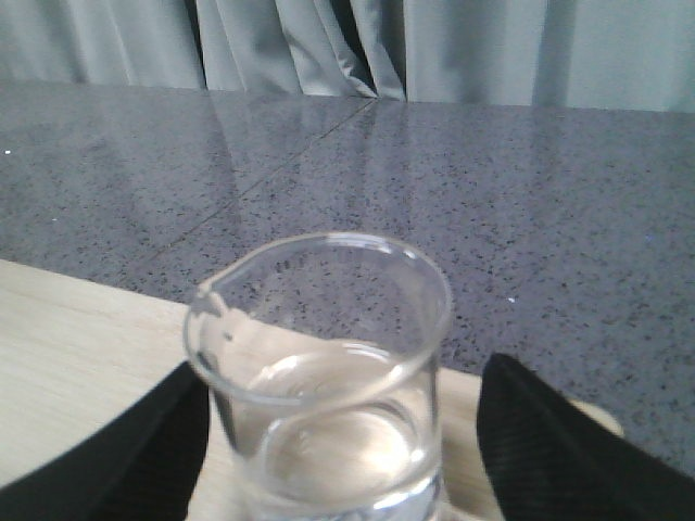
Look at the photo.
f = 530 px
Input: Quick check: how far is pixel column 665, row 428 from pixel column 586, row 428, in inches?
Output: About 3.8 in.
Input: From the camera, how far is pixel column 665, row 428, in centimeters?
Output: About 15.9 cm.
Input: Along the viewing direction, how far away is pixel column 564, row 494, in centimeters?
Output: About 7.8 cm.
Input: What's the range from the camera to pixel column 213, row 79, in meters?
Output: About 0.560 m.
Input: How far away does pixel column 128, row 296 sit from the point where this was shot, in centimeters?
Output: About 21.0 cm.
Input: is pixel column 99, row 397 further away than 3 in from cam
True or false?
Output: True.
